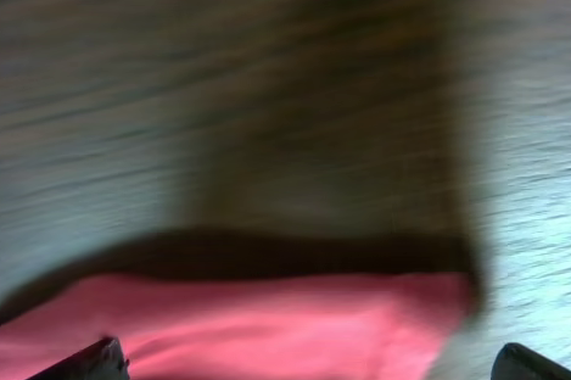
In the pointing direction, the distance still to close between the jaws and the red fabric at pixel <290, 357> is 0.9 cm.
